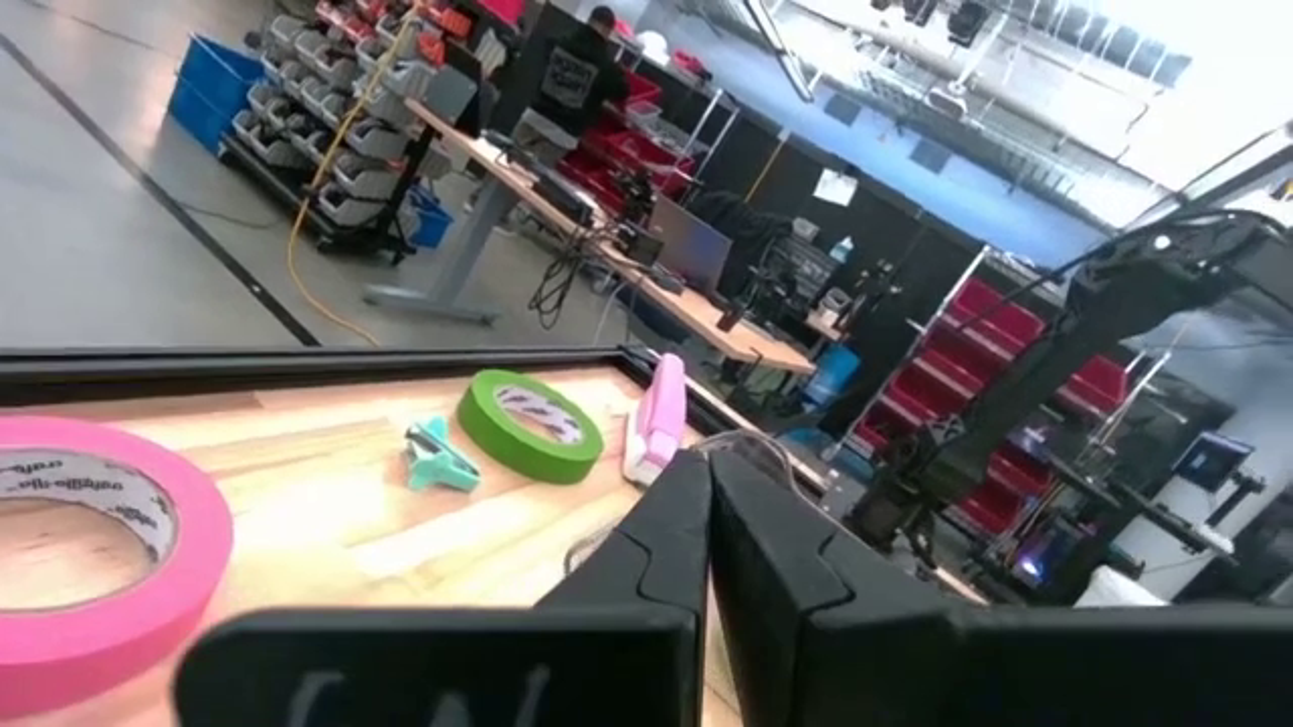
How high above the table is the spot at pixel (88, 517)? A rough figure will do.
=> 0 in.
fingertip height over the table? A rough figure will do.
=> 8 in.
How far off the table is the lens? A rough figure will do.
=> 10 in.
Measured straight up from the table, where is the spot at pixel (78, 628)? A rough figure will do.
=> 1 in.
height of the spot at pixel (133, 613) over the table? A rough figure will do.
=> 1 in.
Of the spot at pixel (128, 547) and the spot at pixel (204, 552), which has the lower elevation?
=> The spot at pixel (128, 547).
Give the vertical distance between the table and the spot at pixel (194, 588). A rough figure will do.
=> 1 in.
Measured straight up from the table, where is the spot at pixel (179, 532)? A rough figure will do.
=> 1 in.
